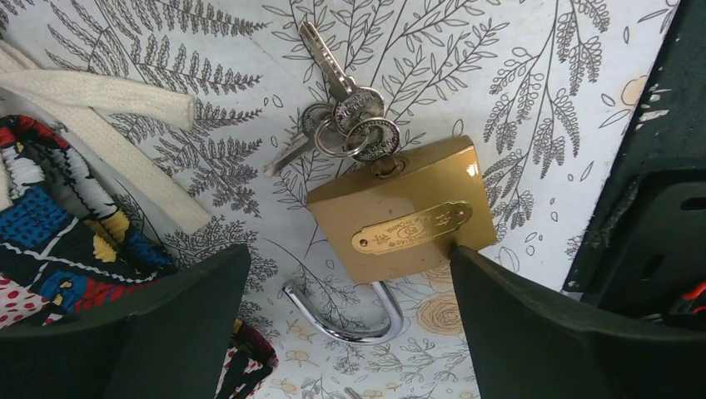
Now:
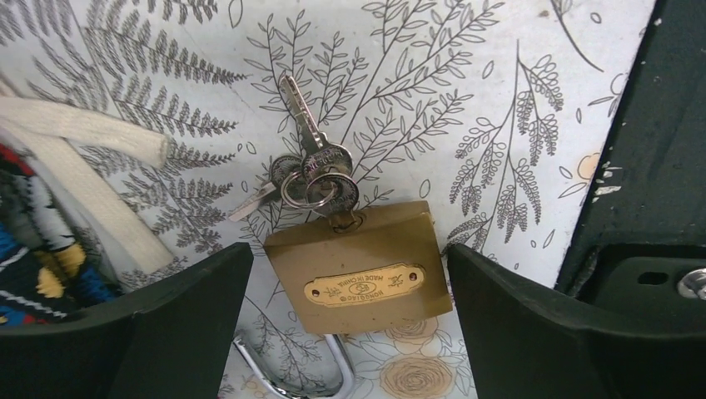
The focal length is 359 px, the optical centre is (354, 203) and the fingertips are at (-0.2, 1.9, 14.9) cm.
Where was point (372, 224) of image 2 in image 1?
[415, 166]
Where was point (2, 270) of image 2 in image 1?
[58, 240]
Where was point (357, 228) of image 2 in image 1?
[400, 172]
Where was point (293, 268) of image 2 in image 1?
[337, 220]
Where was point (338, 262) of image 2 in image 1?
[385, 208]
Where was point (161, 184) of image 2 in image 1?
[192, 146]
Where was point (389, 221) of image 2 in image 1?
[432, 162]
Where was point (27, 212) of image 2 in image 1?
[69, 184]
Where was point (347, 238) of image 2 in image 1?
[390, 183]
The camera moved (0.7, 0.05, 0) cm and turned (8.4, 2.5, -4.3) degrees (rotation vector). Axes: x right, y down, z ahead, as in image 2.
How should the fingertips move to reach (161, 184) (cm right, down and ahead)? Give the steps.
Same point in image 1: (192, 146)
Lens distortion: small
Corrected for the turn = (192, 146) rotated by (-8.4, -2.5, 4.3) degrees = (178, 186)
Shift in x = 178 - 161 = 17 px
Pixels from centre = 178 - 354 = -176 px
Depth = (focal length * move right - pixels from centre * move ahead) / shift = (359 * 0.7 - (-176) * 0) / 17 = (251.3 - 0) / 17 = 251.3 / 17 = 14.8 cm
Right of the camera = (x - centre x) * depth / focal length = (161 - 354) * 14.8 / 359 = -8.0 cm
Down from the camera = (y - centre y) * depth / focal length = (184 - 203) * 14.8 / 359 = -0.8 cm
Offset = (right, down, depth) - fingertips = (-8.0, -0.8, 14.8) - (-0.2, 1.9, 14.9) = (-7.8, -2.7, -0.1) cm
If I closed now, would that point be between the fingertips? no
